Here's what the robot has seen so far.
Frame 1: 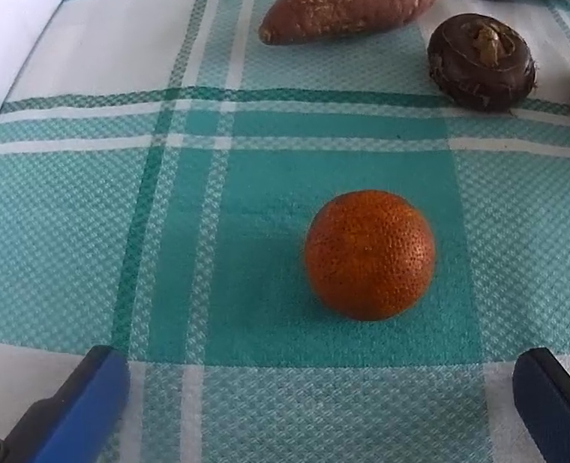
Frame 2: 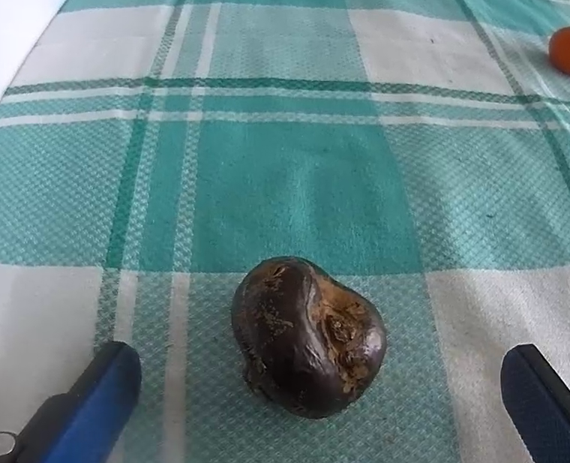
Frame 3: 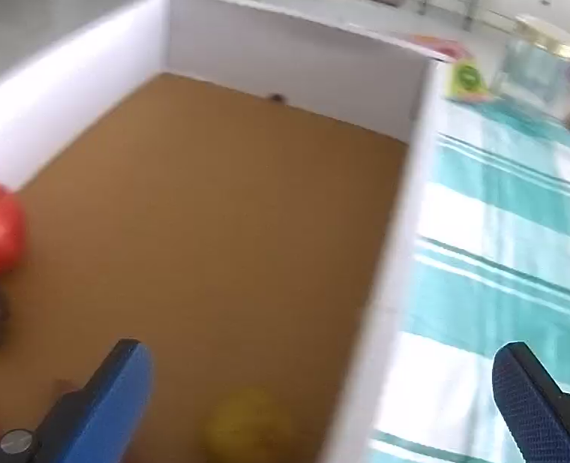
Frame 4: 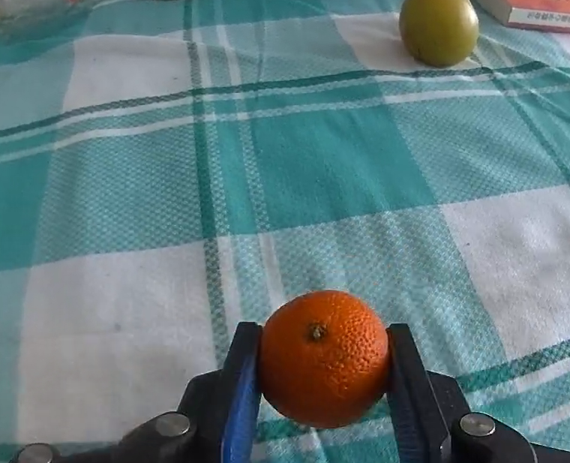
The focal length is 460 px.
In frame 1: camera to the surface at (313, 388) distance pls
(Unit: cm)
roughly 11.4 cm
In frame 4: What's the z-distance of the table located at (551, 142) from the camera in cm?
roughly 22.0 cm
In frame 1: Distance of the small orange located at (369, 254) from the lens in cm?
roughly 10.4 cm
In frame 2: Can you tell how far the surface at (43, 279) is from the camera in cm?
roughly 13.6 cm
